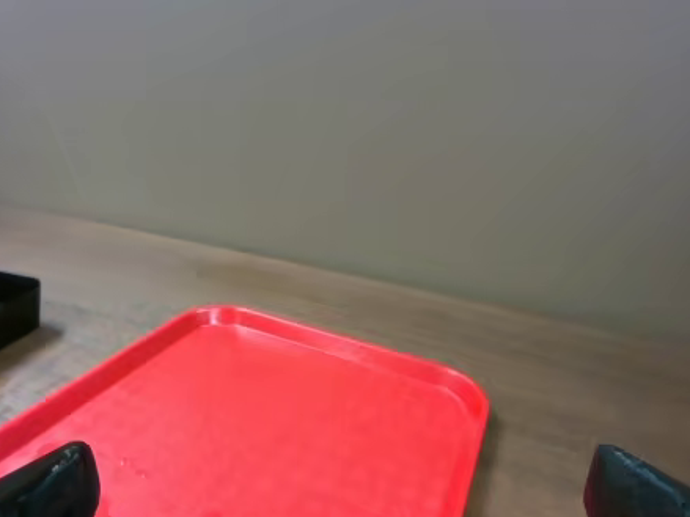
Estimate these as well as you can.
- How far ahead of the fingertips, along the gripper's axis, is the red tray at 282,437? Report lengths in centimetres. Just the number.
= 22.0
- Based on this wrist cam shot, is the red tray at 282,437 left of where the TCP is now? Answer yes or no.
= yes
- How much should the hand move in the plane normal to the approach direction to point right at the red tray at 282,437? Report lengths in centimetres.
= left by 4.6, then down by 18.8
